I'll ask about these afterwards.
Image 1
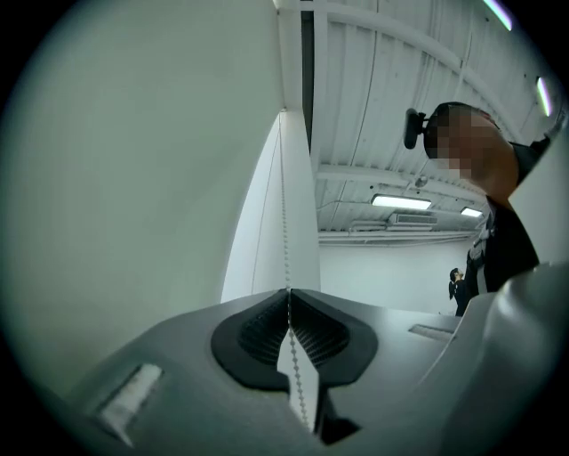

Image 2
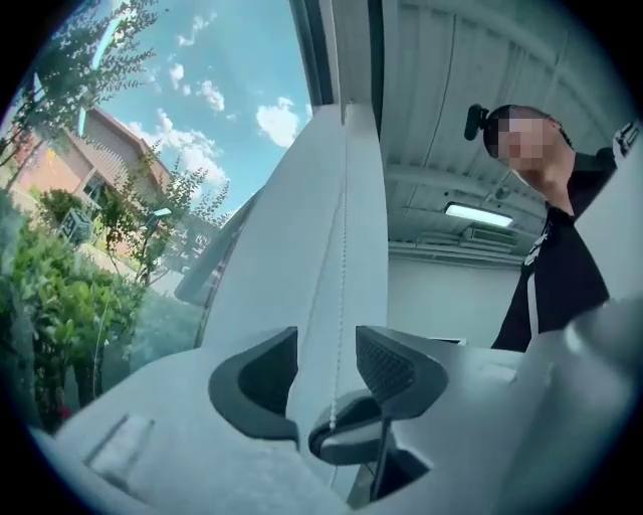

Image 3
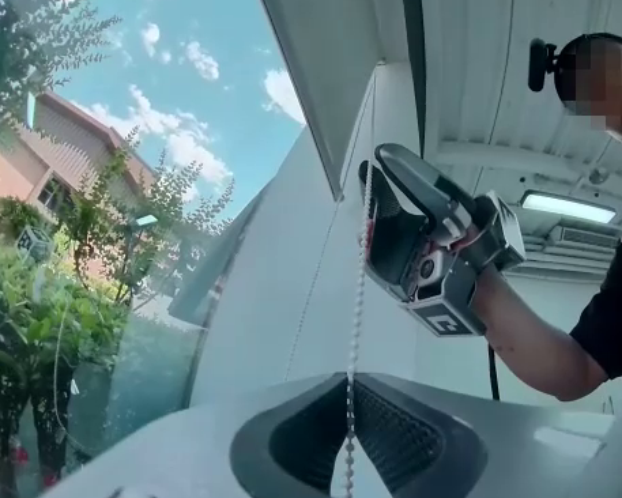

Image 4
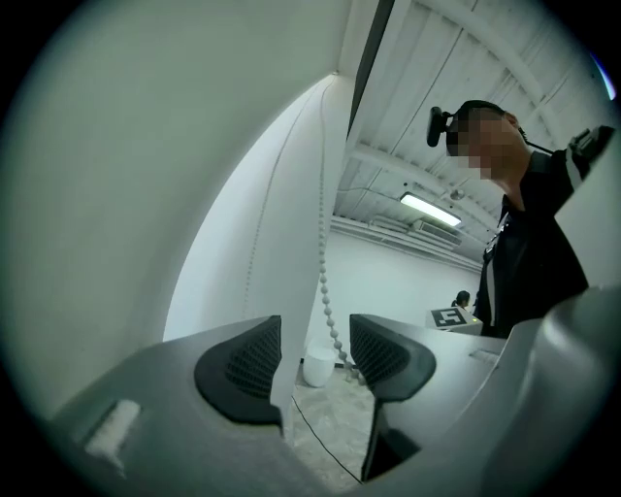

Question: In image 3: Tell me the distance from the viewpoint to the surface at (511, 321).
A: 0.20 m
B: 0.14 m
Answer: B: 0.14 m

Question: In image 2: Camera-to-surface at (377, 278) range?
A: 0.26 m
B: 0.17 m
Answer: A: 0.26 m

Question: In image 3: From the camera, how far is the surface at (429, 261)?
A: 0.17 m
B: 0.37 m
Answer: A: 0.17 m

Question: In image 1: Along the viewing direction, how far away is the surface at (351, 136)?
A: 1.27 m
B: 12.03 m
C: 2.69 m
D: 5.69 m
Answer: A: 1.27 m

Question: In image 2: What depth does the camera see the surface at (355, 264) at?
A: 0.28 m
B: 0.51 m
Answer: A: 0.28 m

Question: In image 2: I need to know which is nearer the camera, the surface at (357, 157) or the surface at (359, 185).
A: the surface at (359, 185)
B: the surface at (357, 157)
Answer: A: the surface at (359, 185)

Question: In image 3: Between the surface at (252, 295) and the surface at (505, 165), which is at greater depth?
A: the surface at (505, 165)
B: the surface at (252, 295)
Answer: A: the surface at (505, 165)

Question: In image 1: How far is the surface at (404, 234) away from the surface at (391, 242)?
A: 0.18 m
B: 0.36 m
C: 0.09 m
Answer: B: 0.36 m

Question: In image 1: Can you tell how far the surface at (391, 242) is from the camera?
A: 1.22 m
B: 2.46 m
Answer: B: 2.46 m

